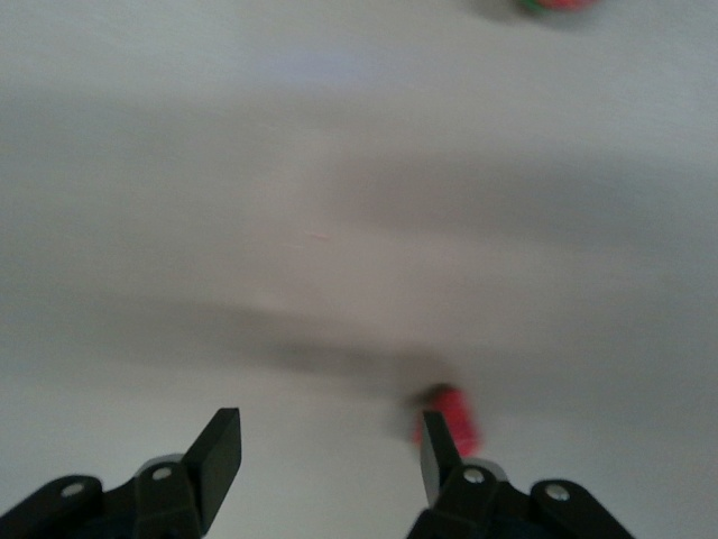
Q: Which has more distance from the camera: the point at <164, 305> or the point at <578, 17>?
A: The point at <164, 305>.
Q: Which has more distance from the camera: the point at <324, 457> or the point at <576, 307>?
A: The point at <324, 457>.
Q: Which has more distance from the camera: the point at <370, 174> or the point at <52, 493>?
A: The point at <370, 174>.
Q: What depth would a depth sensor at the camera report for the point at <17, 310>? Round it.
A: 21 centimetres.
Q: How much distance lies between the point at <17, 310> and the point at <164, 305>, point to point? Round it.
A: 7 centimetres.
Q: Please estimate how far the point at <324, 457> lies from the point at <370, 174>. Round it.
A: 15 centimetres.
